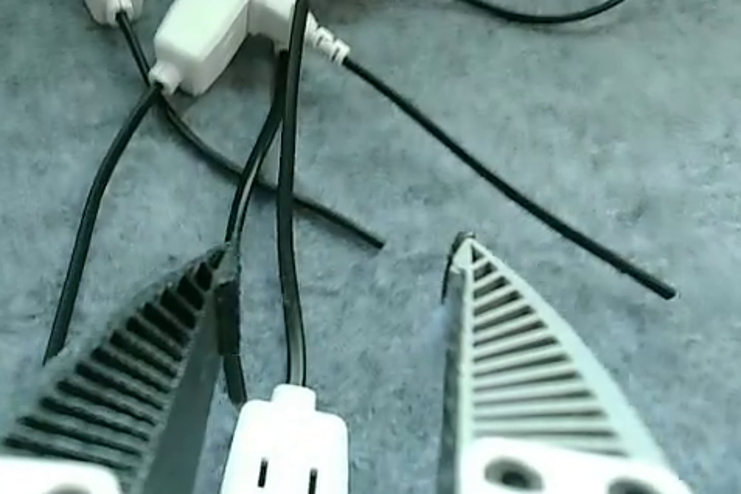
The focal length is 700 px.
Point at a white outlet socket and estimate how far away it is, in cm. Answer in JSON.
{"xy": [285, 477], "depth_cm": 16.7}
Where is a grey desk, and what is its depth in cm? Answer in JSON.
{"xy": [656, 97], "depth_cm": 28.0}
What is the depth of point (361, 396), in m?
0.200
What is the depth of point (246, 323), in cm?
21.0
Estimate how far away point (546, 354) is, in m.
0.096
